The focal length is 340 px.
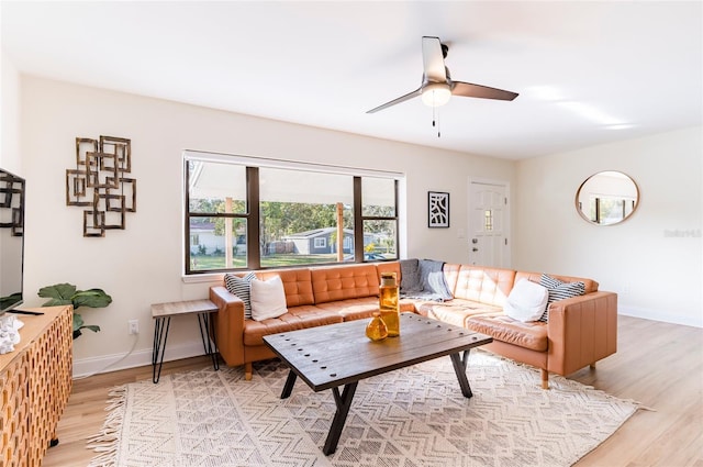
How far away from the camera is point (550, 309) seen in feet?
8.06

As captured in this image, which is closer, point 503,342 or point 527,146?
point 503,342

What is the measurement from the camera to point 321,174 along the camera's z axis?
4199mm

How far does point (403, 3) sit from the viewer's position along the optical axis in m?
1.84

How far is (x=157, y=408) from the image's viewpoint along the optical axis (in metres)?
2.29

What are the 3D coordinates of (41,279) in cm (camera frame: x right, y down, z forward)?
(-245, 36, 271)

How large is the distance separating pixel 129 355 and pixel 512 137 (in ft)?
16.1

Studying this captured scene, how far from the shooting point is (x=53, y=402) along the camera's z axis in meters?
1.81

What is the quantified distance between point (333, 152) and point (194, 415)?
2996 mm

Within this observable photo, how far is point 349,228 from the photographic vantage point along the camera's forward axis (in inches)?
175

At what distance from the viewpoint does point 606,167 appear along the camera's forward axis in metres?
4.89

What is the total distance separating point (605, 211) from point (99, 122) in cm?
615

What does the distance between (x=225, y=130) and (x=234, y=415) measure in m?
2.58

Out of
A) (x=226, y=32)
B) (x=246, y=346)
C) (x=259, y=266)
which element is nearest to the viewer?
(x=226, y=32)

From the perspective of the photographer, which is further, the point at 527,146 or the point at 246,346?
the point at 527,146

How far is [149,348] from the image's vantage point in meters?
3.08

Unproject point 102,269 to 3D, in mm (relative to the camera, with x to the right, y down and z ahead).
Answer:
(-2107, 307, 2908)

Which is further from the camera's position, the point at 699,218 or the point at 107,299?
the point at 699,218

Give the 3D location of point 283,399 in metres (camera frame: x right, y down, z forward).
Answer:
(-0.47, 1.16, 2.39)

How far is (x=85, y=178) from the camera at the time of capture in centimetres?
283

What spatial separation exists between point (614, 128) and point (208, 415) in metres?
5.08

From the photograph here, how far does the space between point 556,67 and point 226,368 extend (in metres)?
3.55

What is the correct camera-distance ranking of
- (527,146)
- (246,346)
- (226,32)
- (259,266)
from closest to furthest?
(226,32)
(246,346)
(259,266)
(527,146)
